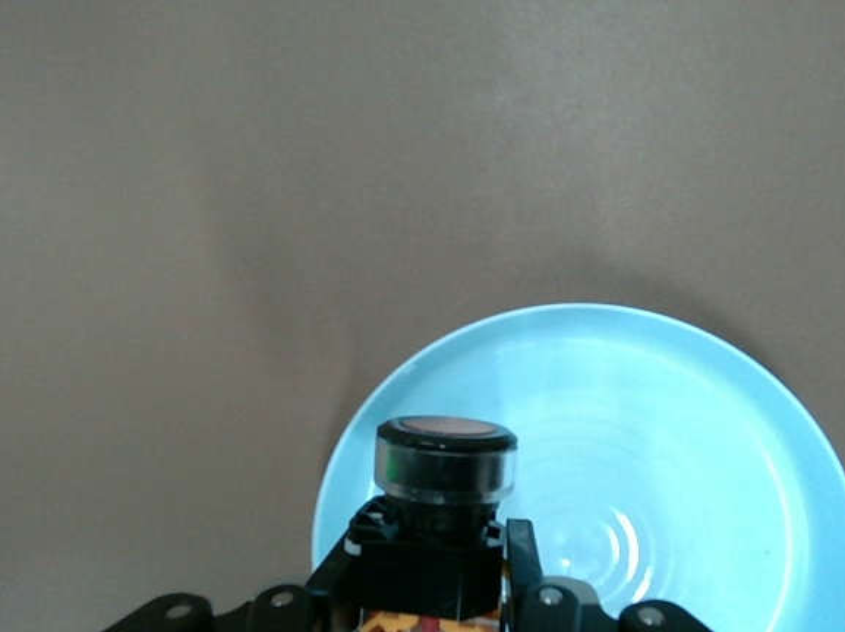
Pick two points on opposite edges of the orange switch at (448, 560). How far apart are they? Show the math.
Physical span ≈ 3.7 cm
Endpoints: (349, 553), (503, 564)
Span in the image = √((503 - 349)² + (564 - 553)²) = 154 px
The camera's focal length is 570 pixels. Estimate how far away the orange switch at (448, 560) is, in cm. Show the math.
Depth = focal length · physical span / span in the image = 570 · 3.7 / 154 = 13.7 cm
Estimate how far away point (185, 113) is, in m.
0.207
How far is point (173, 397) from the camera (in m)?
0.221
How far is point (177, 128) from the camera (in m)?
0.208
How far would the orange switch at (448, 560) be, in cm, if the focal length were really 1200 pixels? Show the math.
Depth = focal length · physical span / span in the image = 1200 · 3.7 / 154 = 28.8 cm
